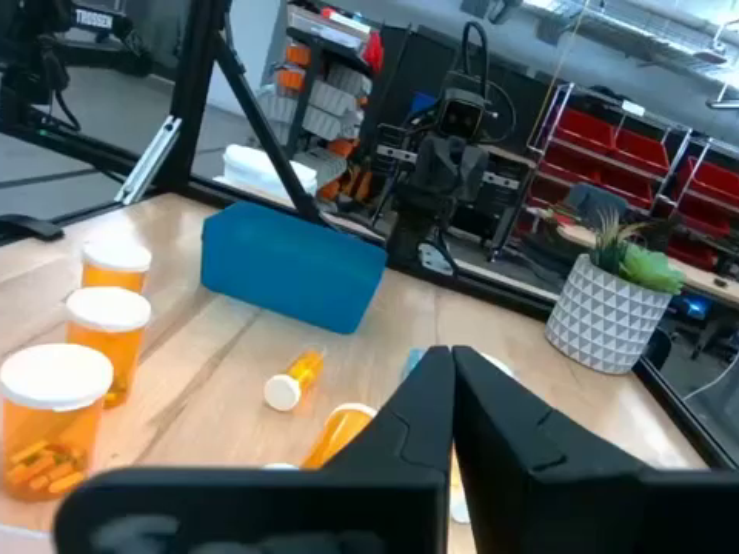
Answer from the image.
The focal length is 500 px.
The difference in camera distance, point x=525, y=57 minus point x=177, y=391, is 4.18 meters.
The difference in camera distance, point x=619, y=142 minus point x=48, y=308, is 3.44 meters.
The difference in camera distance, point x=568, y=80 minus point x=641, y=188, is 0.66 meters.
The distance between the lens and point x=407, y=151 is 0.61 meters.
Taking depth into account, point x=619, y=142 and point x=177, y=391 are 4.23 meters apart.
